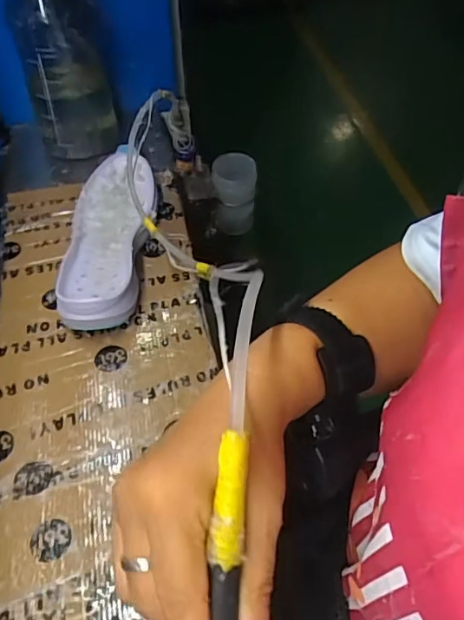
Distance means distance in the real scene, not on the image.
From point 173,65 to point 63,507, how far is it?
2.371 ft

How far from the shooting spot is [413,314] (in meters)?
0.314

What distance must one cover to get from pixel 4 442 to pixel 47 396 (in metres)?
0.058

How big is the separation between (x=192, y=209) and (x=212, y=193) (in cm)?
4.4

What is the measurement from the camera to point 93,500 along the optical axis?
1.563 feet

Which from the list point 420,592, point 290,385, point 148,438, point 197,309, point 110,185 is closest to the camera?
point 420,592

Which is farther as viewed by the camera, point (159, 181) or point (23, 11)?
point (159, 181)

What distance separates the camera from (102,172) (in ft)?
2.373

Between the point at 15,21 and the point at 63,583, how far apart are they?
633 millimetres

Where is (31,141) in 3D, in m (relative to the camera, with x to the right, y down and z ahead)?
(-0.325, -0.274, 0.847)

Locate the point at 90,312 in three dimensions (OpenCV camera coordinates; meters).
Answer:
(-0.148, 0.002, 0.550)

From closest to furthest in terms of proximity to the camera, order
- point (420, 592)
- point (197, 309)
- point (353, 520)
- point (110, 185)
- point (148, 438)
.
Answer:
point (420, 592) < point (353, 520) < point (148, 438) < point (197, 309) < point (110, 185)

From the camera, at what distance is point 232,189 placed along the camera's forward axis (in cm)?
86.7

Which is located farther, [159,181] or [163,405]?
[159,181]

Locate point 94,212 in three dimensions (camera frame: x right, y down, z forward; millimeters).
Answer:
(-181, -129, 690)

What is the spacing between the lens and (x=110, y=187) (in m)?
0.717

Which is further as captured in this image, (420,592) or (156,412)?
(156,412)

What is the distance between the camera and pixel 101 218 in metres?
0.685

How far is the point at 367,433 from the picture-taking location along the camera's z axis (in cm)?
32.6

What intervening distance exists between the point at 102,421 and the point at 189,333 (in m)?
0.133

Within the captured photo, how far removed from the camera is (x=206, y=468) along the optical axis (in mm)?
212

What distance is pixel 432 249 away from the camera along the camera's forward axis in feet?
0.991

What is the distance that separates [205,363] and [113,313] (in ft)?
0.367
